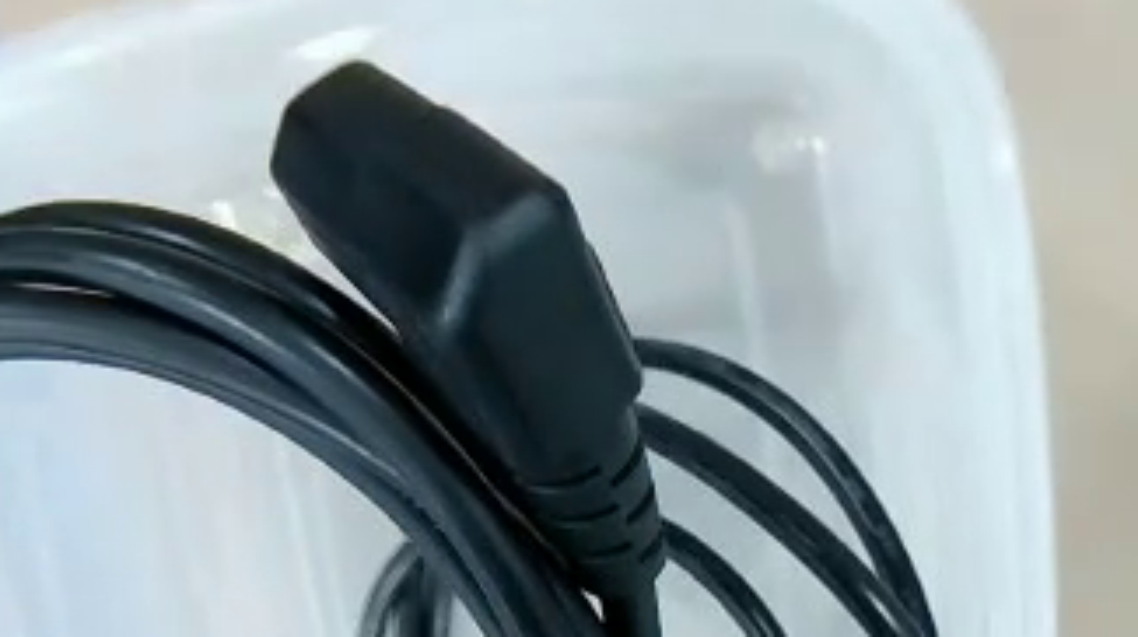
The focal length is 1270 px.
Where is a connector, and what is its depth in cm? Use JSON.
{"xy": [467, 250], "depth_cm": 9.9}
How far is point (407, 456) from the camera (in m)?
0.118
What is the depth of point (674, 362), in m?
0.250
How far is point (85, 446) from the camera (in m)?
0.269
